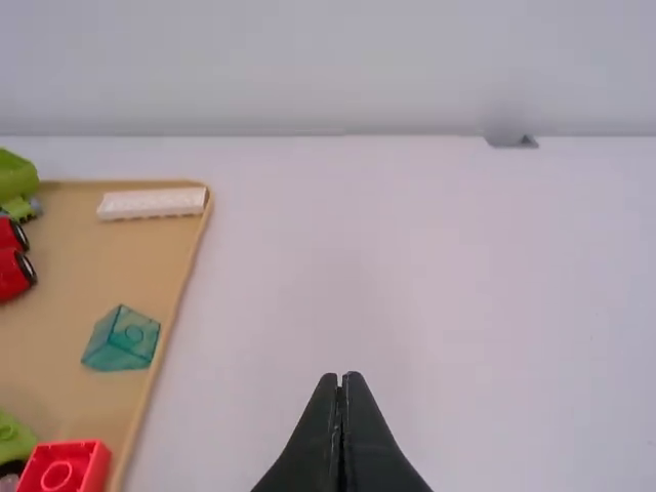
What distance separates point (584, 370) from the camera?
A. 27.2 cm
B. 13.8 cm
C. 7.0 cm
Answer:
A. 27.2 cm
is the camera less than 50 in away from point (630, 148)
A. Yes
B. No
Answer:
A. Yes
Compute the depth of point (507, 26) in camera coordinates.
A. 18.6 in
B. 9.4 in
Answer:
A. 18.6 in
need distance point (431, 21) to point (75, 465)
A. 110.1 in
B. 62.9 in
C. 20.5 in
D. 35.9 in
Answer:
C. 20.5 in
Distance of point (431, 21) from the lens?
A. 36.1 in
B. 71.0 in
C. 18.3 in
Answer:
C. 18.3 in
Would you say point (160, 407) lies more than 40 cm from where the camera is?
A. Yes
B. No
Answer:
B. No
